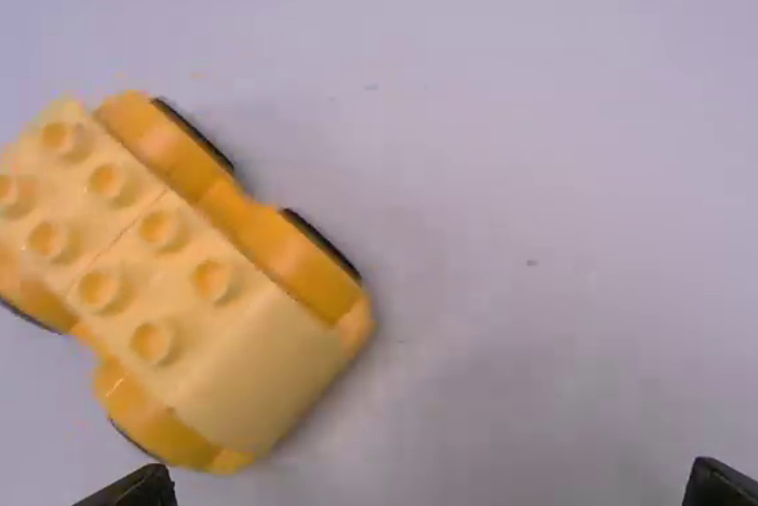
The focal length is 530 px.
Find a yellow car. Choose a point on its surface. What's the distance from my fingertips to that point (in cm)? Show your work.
Where the fingertips would meet: pixel (431, 490), depth ~ 9.5 cm
Yellow car: pixel (174, 279), depth ~ 10.3 cm
Ahead = object depth - fingertip depth = 10.3 - 9.5 = 0.8 cm
Right of the fingertips ~ -5.1 cm
Down from the fingertips ~ -3.9 cm
Total distance = sqrt(ahead**2 + right**2 + down**2) = sqrt(0.8**2 + (-5.1)**2 + (-3.9)**2) = 6.5 cm
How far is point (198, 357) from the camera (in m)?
0.10
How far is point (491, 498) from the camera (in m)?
0.13
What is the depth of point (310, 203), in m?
0.15
